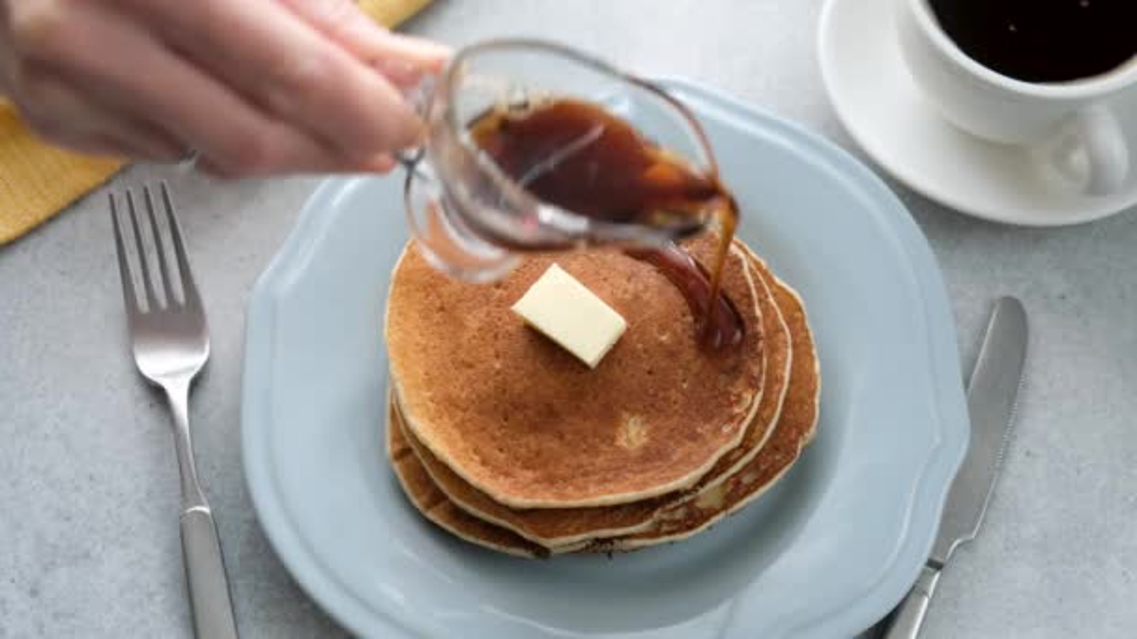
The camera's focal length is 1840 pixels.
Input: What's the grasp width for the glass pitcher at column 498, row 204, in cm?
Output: 6.1 cm
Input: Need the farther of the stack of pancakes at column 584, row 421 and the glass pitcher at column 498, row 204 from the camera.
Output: the stack of pancakes
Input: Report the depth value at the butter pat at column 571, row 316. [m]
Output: 0.590 m
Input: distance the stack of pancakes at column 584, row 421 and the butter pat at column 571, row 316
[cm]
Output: 3.4 cm
